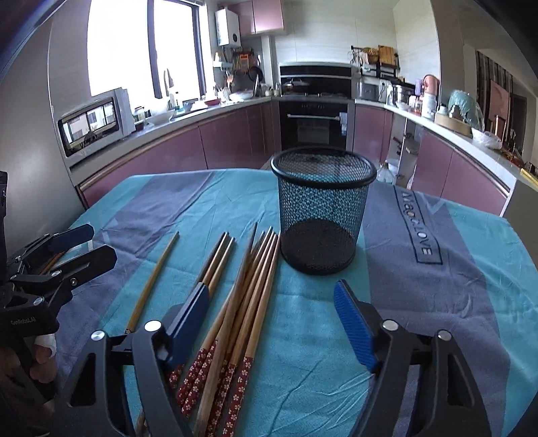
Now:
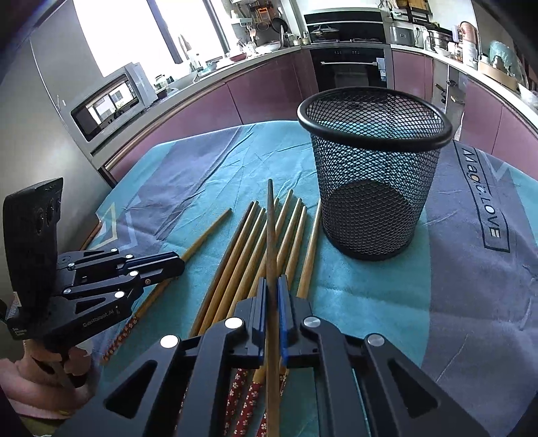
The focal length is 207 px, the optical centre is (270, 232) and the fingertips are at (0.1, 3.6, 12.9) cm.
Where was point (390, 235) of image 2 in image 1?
[334, 255]
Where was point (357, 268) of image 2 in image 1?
[309, 279]
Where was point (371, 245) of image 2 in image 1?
[319, 263]
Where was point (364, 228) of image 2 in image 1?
[313, 250]
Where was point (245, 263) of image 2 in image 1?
[219, 277]
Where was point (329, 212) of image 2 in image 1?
[287, 239]
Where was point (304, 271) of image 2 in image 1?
[266, 283]
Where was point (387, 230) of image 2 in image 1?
[331, 252]
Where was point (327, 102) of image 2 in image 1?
[292, 156]
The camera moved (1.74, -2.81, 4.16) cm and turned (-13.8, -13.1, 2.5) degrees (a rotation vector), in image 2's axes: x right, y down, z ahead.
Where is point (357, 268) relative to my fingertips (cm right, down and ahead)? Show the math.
In image 1: (309, 279)
Lens distortion: small
With the camera's turn undone = (309, 279) rotated by (13.8, 13.1, -2.5) degrees = (361, 227)
Parallax in y = 227 - 268 = -41 px
Pixels from centre = 227 - 232 = -5 px
Depth = (focal length * move down - pixels from centre * move ahead) / parallax = (207 * (-2.81) - (-5) * 4.16) / (-41) = (-581.67 - (-20.8)) / (-41) = -560.87 / (-41) = 13.7 cm
Right of the camera ≈ 6.2 cm
Down from the camera ≈ 2.5 cm
From the fingertips = (right, down, depth) - fingertips = (6.2, 2.5, 13.7) - (0.1, 3.6, 12.9) = (6.1, -1.1, 0.8) cm
Would the fingertips close on that exact spot? no
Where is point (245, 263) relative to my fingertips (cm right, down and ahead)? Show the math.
In image 1: (219, 277)
Lens distortion: small
With the camera's turn undone = (219, 277) rotated by (13.8, 13.1, -2.5) degrees = (269, 227)
Parallax in y = 227 - 263 = -36 px
Pixels from centre = 227 - 232 = -5 px
Depth = (focal length * move down - pixels from centre * move ahead) / parallax = (207 * (-2.81) - (-5) * 4.16) / (-36) = (-581.67 - (-20.8)) / (-36) = -560.87 / (-36) = 15.6 cm
Right of the camera = (x - centre x) * depth / focal length = (245 - 270) * 15.6 / 207 = -1.9 cm
Down from the camera = (y - centre y) * depth / focal length = (263 - 232) * 15.6 / 207 = 2.3 cm
From the fingertips = (right, down, depth) - fingertips = (-1.9, 2.3, 15.6) - (0.1, 3.6, 12.9) = (-2.0, -1.3, 2.7) cm
Would the fingertips close on that exact spot? no
